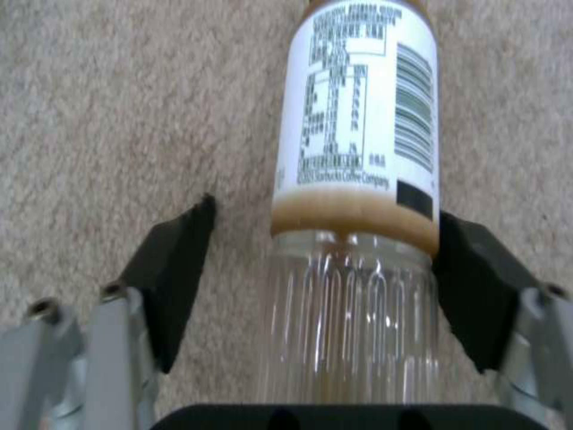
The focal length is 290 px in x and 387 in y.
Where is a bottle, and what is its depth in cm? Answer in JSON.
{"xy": [349, 323], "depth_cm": 7.2}
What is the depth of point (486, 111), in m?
0.127
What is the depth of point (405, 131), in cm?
7.2
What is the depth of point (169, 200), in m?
0.119
